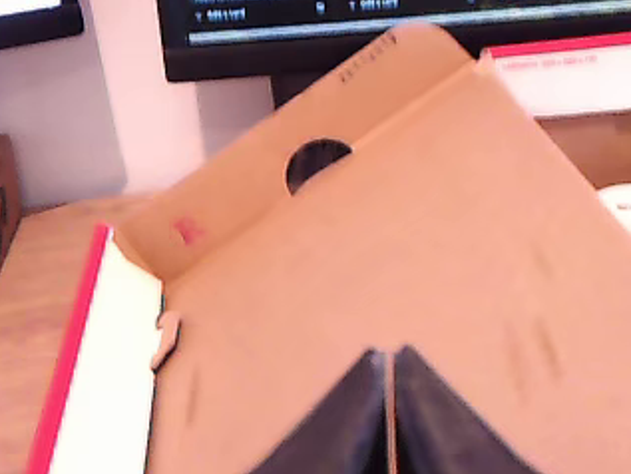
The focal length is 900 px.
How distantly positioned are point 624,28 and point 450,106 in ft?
0.401

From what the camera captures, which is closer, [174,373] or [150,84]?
[174,373]

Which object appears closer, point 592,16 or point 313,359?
point 313,359

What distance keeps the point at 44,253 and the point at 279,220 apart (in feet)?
0.606

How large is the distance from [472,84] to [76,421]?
23.4cm

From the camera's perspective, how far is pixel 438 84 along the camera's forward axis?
1.515ft

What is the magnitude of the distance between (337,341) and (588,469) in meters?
0.120

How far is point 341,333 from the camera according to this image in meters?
0.314

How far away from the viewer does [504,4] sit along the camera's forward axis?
1.541ft

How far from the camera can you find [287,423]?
0.296 m

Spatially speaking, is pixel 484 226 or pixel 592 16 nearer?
pixel 484 226

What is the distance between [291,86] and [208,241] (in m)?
0.110

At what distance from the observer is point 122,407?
36.0cm

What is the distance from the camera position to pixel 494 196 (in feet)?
1.061

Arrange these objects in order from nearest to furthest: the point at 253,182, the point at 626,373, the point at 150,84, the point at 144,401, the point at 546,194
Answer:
the point at 626,373 → the point at 546,194 → the point at 144,401 → the point at 253,182 → the point at 150,84

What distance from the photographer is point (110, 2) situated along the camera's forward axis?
21.99 inches

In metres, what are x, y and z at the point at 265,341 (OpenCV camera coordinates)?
(-0.019, 0.040, 0.349)

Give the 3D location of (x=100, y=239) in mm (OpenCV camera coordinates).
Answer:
(-107, 1, 457)

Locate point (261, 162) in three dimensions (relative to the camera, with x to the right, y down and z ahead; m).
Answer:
(-0.028, -0.039, 0.464)

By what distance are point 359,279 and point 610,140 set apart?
207 millimetres

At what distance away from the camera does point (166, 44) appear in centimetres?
47.3

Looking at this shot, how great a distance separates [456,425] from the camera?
0.105 meters

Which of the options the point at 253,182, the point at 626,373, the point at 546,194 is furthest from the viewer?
the point at 253,182
